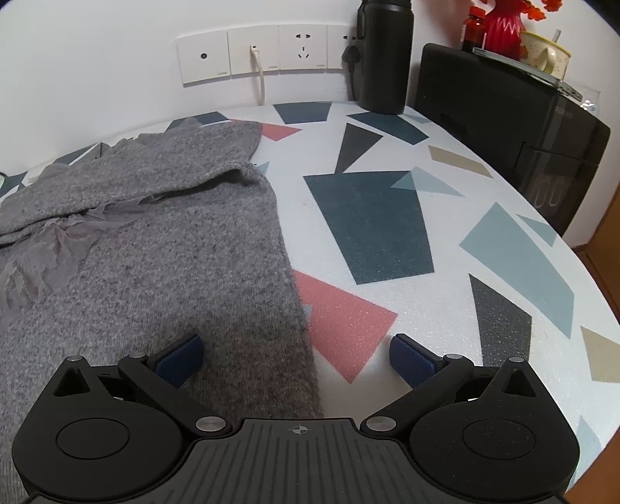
<question>distance from camera to point 57,304? Round it. Reply in plain English.</question>
<answer>Seen from the camera, point 57,304 lies at a depth of 17 cm.</answer>
<question>How much distance separates the camera from the patterned table at pixel 387,216? Round it. Reply in plain English.</question>
<answer>The range from the camera to the patterned table at pixel 387,216 is 23 cm.</answer>
<question>Locate the tall black cylindrical bottle with one point.</question>
<answer>383,58</answer>
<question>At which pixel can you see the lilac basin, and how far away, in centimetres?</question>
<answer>This image doesn't seem to have a lilac basin in it.</answer>
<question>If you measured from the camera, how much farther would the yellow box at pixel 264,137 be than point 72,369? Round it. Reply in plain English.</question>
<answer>I don't see a yellow box.</answer>
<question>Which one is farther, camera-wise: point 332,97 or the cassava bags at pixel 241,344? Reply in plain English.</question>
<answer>I'd need a view that shows the cassava bags, and this one doesn't.</answer>
